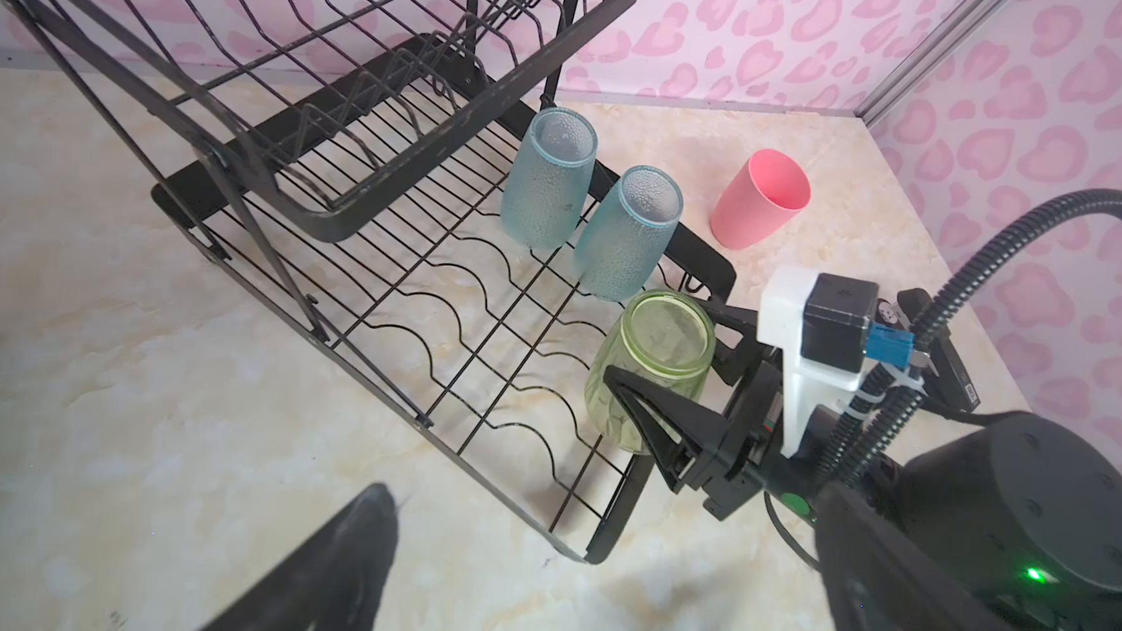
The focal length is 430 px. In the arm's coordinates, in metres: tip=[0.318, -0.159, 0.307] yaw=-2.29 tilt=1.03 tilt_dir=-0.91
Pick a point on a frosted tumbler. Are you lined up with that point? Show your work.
Frosted tumbler: at (550, 171)
Spot straight below the gripper: (480, 532)
Error right in the picture ≈ 0.013 m
Error up in the picture ≈ 0.234 m
Picture right, in the arm's axes = (cos(yaw), sin(yaw)) = (cos(-2.29), sin(-2.29)) = (-0.659, -0.752)
Picture up, in the arm's axes = (-sin(yaw), cos(yaw)) = (0.752, -0.659)
Move = error right × picture right + error up × picture up = 0.013 × (-0.659, -0.752) + 0.234 × (0.752, -0.659) = (0.167, -0.164) m
Goal = tip + move = (0.318, -0.159) + (0.167, -0.164) = (0.485, -0.323) m
Length of the move = √(0.167² + (-0.164)²) = 0.234 m
Lined up (within 0.02 m)? 0.234 ≥ 0.02, so no
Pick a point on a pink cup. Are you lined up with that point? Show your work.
Pink cup: at (749, 220)
Spot straight below the gripper: (480, 532)
Error right in the picture ≈ 0.253 m
Error up in the picture ≈ 0.284 m
Picture right, in the arm's axes = (cos(yaw), sin(yaw)) = (cos(-2.29), sin(-2.29)) = (-0.659, -0.752)
Picture up, in the arm's axes = (-sin(yaw), cos(yaw)) = (0.752, -0.659)
Move = error right × picture right + error up × picture up = 0.253 × (-0.659, -0.752) + 0.284 × (0.752, -0.659) = (0.047, -0.377) m
Goal = tip + move = (0.318, -0.159) + (0.047, -0.377) = (0.365, -0.536) m
Length of the move = √(0.047² + (-0.377)²) = 0.380 m
Lined up (within 0.02 m)? 0.380 ≥ 0.02, so no
